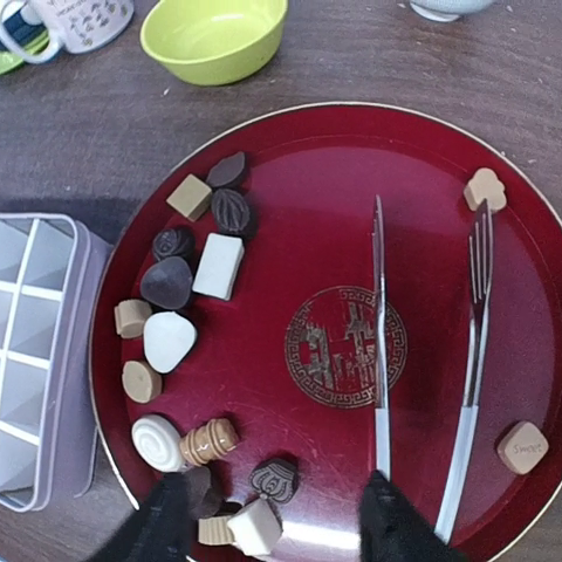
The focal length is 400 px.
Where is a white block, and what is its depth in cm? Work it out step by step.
Pixel: (223, 251)
Opposite edges: (210, 295), (228, 237)
Span in the image = √((228 - 210)² + (295 - 237)²) = 61 px
Real span ≈ 3.6 cm
Depth = focal length · real span / span in the image = 400 · 3.6 / 61 = 23.6 cm
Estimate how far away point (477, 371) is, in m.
0.177
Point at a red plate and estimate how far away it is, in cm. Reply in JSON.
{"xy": [280, 362], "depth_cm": 22.4}
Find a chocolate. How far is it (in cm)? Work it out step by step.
Pixel: (228, 172)
Opposite edges: (208, 182), (248, 165)
Span in the image = √((248 - 208)² + (182 - 165)²) = 43 px
Real span ≈ 2.8 cm
Depth = focal length · real span / span in the image = 400 · 2.8 / 43 = 26.0 cm
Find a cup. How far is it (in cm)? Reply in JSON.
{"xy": [80, 26], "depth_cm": 29.6}
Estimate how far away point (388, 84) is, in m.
0.265
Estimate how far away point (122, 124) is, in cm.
29.7
